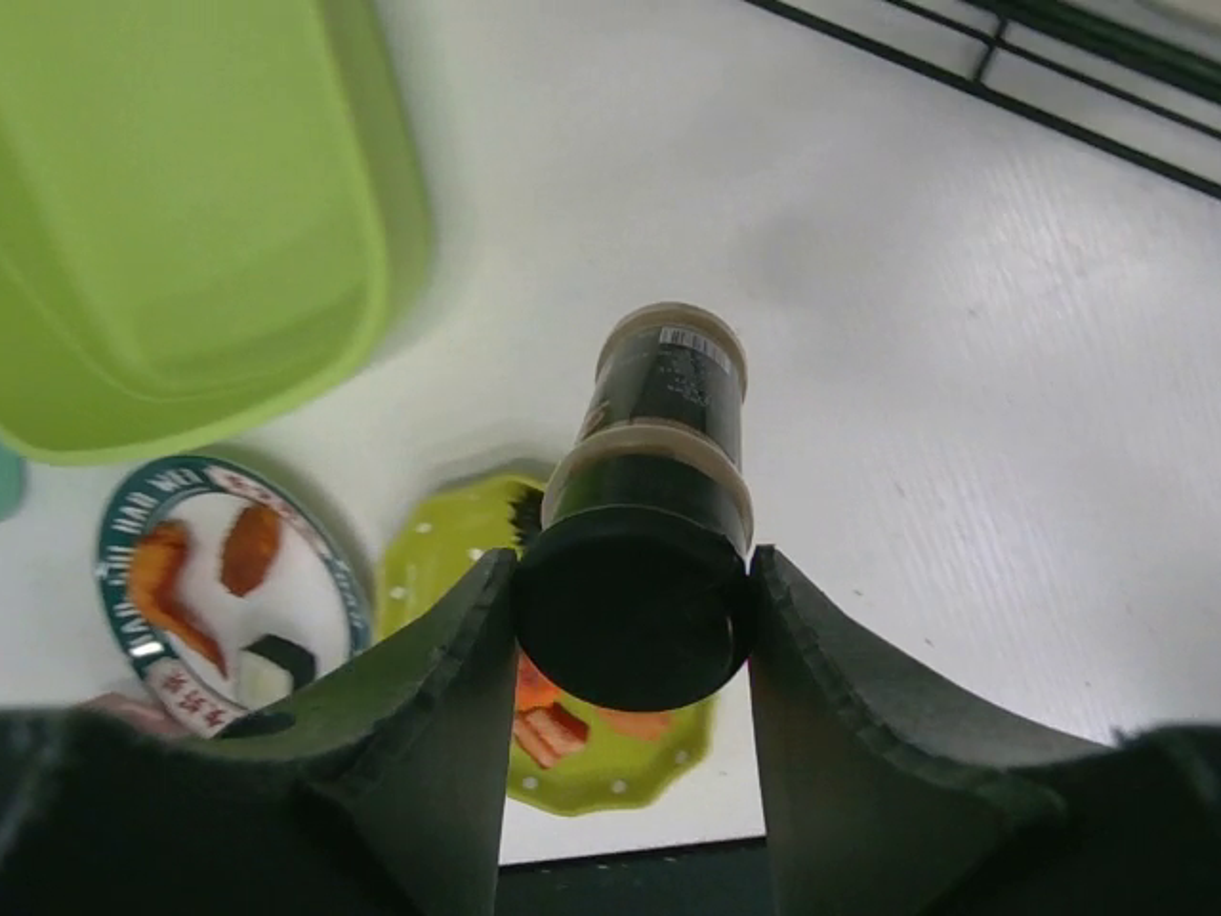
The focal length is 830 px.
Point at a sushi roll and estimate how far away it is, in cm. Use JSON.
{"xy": [277, 666], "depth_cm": 47.7}
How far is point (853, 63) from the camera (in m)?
0.323
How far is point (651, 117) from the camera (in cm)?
35.2
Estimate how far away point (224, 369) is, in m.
0.457
